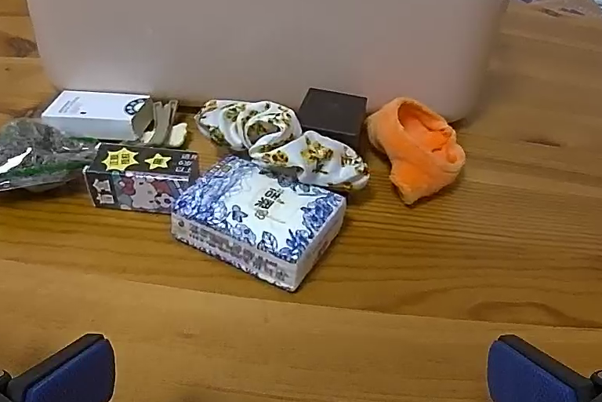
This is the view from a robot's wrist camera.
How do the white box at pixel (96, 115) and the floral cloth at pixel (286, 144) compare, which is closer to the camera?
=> the floral cloth
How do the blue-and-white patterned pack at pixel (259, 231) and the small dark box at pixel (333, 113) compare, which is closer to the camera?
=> the blue-and-white patterned pack
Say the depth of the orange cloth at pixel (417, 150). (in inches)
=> approximately 11.2 inches
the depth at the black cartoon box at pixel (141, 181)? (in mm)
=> approximately 261 millimetres
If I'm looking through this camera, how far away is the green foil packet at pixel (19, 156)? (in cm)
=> approximately 25.8 centimetres
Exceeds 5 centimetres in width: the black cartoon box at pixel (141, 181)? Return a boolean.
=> false
